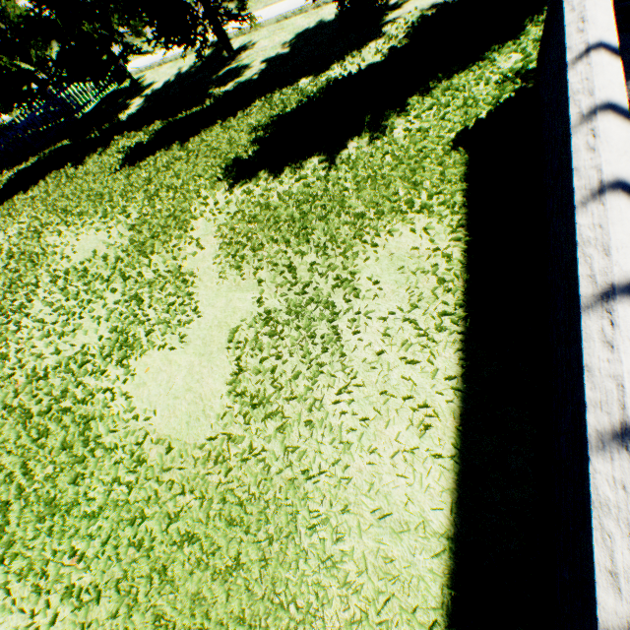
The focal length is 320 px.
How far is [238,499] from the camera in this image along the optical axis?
2963 mm

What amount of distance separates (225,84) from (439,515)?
13.3 metres

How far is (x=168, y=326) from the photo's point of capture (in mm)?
4586

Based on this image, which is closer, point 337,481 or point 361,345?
point 337,481

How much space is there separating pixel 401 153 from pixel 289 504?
194 inches

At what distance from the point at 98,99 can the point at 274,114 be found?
1301 cm

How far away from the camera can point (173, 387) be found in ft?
13.2

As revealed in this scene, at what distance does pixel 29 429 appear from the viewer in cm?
440

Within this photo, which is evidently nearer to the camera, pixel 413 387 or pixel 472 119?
pixel 413 387

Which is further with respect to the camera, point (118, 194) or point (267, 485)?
point (118, 194)

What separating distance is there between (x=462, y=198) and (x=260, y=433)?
12.3 feet

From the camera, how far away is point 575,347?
2004mm

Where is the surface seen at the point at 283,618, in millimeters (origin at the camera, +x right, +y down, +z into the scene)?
(-239, 2337, 2424)

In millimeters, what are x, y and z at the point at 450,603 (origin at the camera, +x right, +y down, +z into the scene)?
(937, 1999, 2180)

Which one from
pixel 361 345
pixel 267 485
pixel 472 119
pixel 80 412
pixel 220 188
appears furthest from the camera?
pixel 220 188

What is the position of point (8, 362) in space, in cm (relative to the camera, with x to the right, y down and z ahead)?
(-543, 85, 558)

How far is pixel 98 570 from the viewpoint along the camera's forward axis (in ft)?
10.3

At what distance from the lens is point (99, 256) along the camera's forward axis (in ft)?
20.9

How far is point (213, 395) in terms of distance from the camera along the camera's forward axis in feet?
12.3

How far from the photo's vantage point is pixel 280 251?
4613 mm

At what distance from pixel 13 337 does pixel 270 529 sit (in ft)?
20.2

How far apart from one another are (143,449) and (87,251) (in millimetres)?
5065

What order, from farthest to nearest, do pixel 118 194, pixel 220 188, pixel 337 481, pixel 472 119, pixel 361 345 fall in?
pixel 118 194 > pixel 220 188 > pixel 472 119 > pixel 361 345 > pixel 337 481
